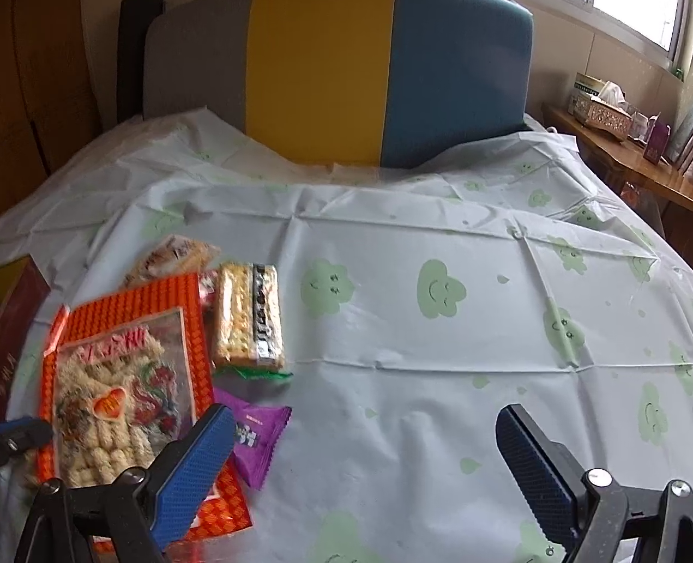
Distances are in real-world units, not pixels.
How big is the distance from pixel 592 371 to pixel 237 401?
0.278 meters

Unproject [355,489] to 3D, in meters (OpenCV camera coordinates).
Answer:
(0.004, 0.121, 0.169)

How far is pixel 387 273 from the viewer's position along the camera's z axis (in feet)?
0.972

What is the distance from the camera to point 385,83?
0.733 metres

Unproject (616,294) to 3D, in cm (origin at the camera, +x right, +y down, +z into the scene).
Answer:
(30.3, 0.7, 28.7)

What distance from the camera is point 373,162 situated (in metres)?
0.856

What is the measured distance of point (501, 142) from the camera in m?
0.710

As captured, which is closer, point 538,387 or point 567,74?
point 538,387

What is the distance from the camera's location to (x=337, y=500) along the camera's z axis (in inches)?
6.45

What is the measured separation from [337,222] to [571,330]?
0.253m

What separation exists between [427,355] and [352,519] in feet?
0.422

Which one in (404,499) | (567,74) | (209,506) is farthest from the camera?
(567,74)

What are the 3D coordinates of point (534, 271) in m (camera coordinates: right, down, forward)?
(0.191, -0.013, 0.304)

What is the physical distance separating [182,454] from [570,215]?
0.599 metres

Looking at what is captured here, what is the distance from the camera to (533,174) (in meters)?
0.602

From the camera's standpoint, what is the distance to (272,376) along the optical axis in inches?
8.51

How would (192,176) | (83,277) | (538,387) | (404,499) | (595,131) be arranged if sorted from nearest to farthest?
(404,499), (538,387), (83,277), (192,176), (595,131)

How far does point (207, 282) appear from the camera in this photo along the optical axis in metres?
0.261

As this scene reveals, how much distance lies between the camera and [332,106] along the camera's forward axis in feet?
2.563

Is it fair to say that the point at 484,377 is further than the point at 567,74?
No

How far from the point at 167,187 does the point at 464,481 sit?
466 millimetres

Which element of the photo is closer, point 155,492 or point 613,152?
point 155,492

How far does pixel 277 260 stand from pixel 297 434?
0.163 meters
